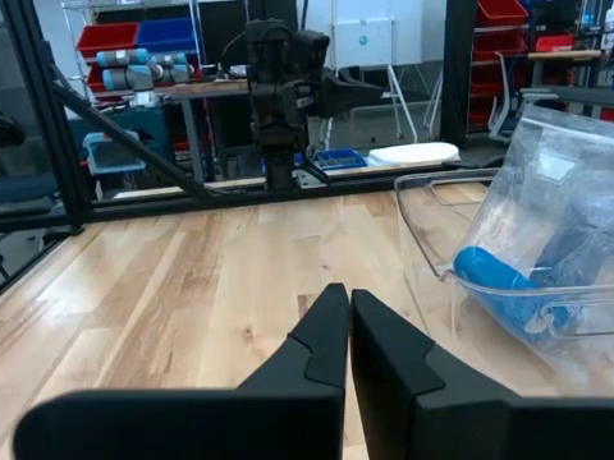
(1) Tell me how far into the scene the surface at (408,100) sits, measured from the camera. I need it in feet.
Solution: Roughly 15.6 feet
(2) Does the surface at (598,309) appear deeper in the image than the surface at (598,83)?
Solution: No
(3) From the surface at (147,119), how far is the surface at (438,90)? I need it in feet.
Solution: Roughly 11.4 feet
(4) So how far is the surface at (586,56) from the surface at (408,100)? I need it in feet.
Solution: Roughly 6.2 feet
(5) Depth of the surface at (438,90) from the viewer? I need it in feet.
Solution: Roughly 15.5 feet
